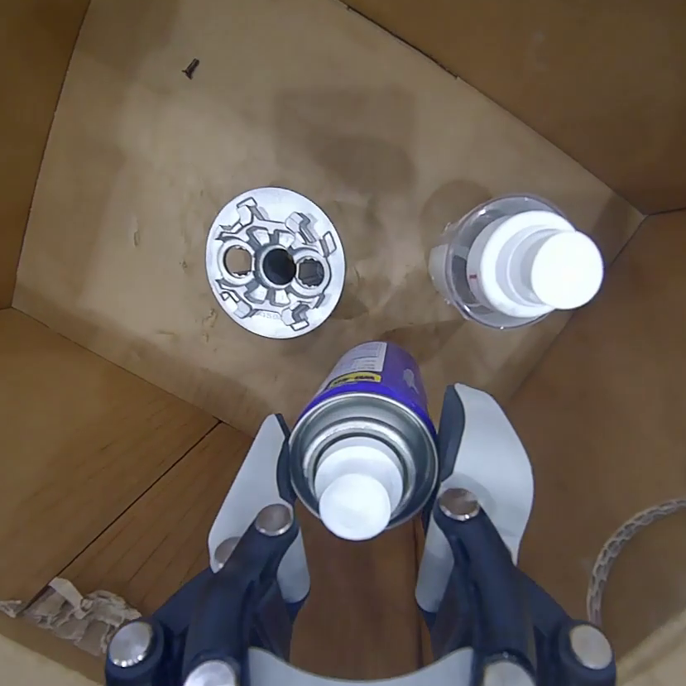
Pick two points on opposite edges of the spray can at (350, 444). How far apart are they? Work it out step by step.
Actual span ≈ 3.8 cm
Edges: (288, 461), (432, 423)
Span in the image = √((432 − 288)² + (461 − 423)²) = 149 px
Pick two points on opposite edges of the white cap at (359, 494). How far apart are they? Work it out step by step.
Actual span ≈ 2.3 cm
Edges: (359, 436), (359, 539)
Span in the image = 539 − 436 = 103 px
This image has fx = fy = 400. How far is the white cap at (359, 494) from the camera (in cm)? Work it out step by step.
Distance from the camera = focal length × actual span / span in the image = 400 × 2.3 / 103 = 8.9 cm
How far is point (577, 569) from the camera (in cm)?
13.8
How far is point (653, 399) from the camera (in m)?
0.143
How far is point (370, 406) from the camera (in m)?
0.103
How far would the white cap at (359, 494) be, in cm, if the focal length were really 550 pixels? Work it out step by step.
Distance from the camera = focal length × actual span / span in the image = 550 × 2.3 / 103 = 12.3 cm
